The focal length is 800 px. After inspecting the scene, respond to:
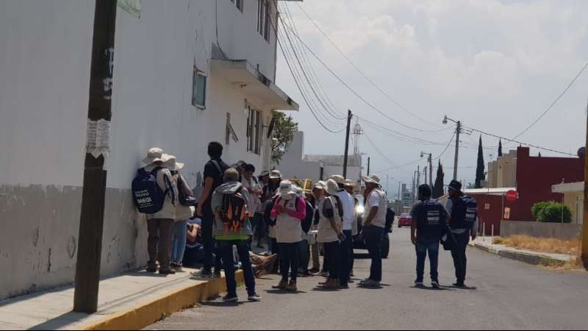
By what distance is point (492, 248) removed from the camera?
105 feet

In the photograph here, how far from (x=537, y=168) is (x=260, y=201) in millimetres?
40859

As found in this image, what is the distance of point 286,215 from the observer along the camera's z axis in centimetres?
1223

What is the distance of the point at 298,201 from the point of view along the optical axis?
12.3 metres

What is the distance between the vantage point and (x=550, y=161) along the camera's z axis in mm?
53625

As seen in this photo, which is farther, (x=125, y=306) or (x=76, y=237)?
(x=76, y=237)

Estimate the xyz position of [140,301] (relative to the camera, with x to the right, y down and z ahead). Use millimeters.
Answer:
(-1754, 1545, 9070)

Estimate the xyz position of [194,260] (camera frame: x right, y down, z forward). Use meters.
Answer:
(-1.69, 1.62, 13.52)

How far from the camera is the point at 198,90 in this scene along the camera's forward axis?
53.5 ft

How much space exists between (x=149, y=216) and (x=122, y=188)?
23.4 inches

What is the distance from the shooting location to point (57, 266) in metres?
10.1

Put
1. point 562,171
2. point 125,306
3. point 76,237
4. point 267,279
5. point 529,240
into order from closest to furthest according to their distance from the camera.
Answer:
point 125,306 → point 76,237 → point 267,279 → point 529,240 → point 562,171

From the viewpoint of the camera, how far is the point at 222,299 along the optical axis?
11.4m

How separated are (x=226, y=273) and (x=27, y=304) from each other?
10.0ft

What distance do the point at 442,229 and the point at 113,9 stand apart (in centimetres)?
769

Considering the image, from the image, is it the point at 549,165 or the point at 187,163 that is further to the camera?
the point at 549,165

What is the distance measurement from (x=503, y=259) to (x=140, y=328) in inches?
773

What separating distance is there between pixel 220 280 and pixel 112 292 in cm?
236

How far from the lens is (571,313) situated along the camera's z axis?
35.2 feet

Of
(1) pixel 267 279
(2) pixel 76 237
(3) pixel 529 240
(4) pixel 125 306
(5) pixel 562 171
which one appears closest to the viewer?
(4) pixel 125 306

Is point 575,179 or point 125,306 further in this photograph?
point 575,179

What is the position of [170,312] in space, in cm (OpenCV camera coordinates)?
(-149, 177, 958)

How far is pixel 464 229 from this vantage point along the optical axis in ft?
47.4
